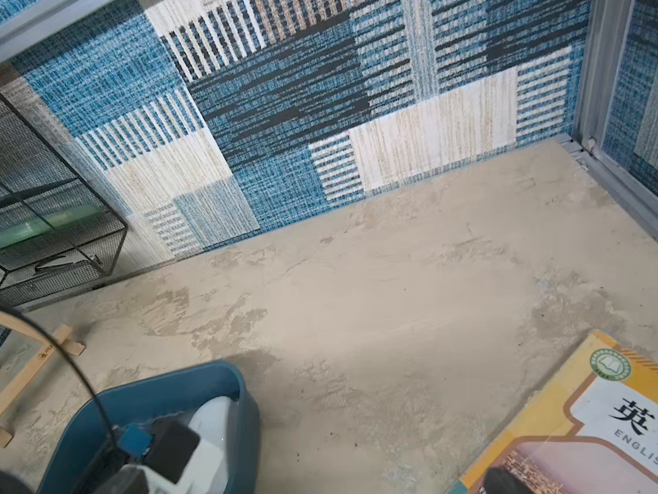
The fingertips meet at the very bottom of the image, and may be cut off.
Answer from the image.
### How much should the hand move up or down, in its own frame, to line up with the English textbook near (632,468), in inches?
6 down

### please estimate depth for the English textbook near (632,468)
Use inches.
10

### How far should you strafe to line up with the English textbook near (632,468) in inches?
9 to the right

